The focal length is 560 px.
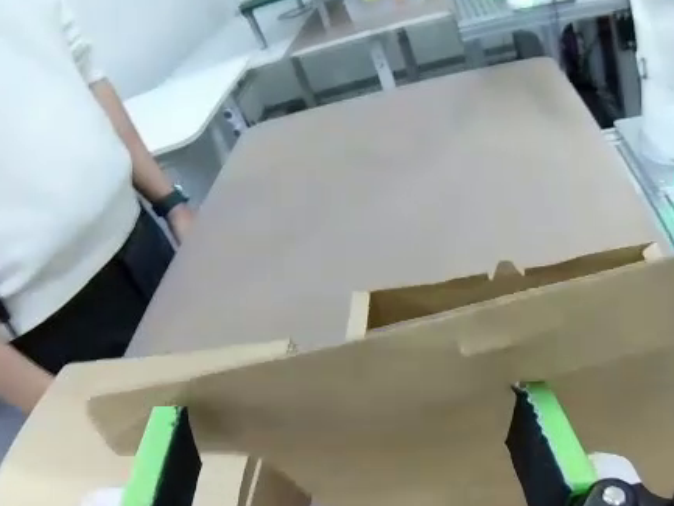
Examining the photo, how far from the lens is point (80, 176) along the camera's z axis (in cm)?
67.5

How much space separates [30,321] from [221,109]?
1.103m

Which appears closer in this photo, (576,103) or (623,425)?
(623,425)

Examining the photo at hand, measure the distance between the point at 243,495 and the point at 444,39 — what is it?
2.791 meters

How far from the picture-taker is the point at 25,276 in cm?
62.0

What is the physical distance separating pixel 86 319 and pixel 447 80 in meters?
0.731

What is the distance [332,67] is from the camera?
2881 millimetres

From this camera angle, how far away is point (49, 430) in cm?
39.5

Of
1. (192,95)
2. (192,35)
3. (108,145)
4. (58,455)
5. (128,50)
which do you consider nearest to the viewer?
(58,455)

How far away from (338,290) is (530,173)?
0.282 m

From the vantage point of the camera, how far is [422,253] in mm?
602

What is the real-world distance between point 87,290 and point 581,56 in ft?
5.238

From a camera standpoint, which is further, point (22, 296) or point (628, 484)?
point (22, 296)

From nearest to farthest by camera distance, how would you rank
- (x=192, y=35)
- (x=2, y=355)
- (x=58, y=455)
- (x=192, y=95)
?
(x=58, y=455) < (x=2, y=355) < (x=192, y=95) < (x=192, y=35)

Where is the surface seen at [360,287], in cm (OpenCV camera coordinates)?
(2.4, 3.6, 58.6)

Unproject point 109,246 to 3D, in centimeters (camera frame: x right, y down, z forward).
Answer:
(-31.7, -1.0, 74.5)

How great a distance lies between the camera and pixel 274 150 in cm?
94.7

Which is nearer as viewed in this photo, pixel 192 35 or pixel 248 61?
pixel 248 61

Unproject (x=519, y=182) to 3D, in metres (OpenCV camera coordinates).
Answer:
(0.219, -0.085, 0.653)

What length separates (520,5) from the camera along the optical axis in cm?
136.8

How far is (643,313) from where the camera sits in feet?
0.389

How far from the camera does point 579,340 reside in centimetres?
12.5

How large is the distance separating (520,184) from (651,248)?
0.653 feet
